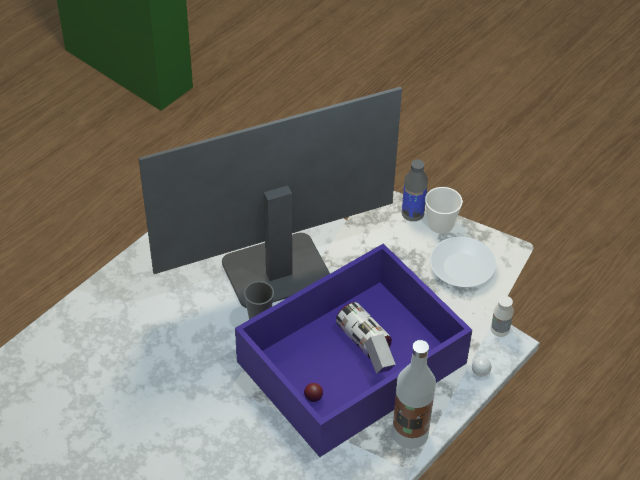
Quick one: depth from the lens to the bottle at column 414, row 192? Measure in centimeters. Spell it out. three hundred two centimetres
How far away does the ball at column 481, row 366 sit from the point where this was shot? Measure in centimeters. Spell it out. two hundred seventy-seven centimetres
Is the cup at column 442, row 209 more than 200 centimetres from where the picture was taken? yes
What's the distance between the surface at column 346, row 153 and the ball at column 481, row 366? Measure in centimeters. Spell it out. fifty-four centimetres
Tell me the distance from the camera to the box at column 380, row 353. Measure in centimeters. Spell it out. two hundred seventy-two centimetres
